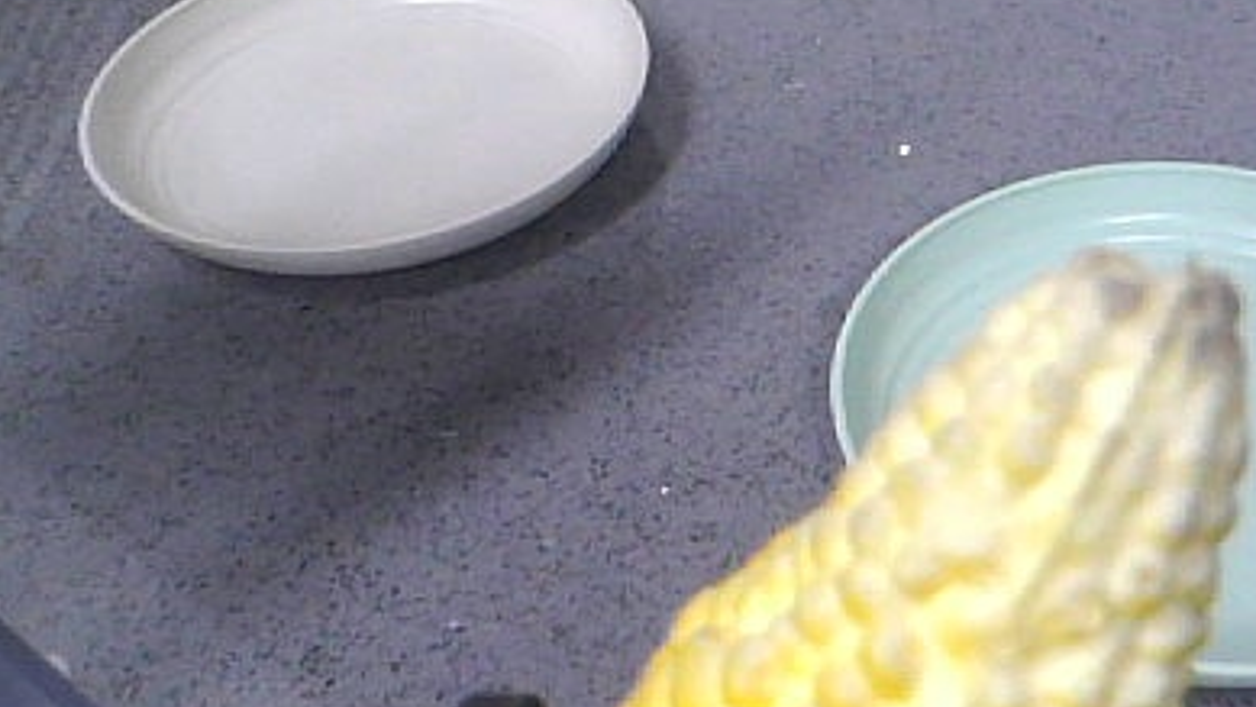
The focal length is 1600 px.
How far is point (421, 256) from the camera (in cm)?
52.3
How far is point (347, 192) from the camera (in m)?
0.566
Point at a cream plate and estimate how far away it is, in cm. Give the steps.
Position in the image: (379, 101)
Endpoints: (85, 152), (646, 58)
Size in the image = sqrt((646 - 85)^2 + (152 - 58)^2) = 569 px
True size: about 19.8 cm
Depth = focal length * true size / size in the image = 1600 * 19.8 / 569 = 55.7 cm
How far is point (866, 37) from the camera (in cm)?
61.9
